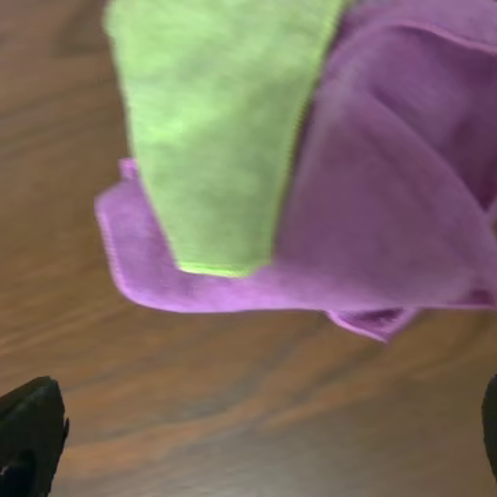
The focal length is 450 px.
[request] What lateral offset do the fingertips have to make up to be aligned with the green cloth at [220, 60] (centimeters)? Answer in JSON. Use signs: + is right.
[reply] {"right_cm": -2.4}
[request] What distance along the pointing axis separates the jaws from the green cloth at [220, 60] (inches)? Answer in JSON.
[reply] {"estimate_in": 6.7}
